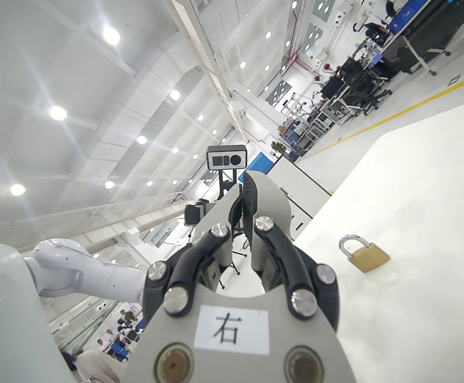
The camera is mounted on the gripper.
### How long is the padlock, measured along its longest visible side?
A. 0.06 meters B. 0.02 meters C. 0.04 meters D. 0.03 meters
A

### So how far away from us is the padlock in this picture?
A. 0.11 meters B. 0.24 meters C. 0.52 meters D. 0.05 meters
B

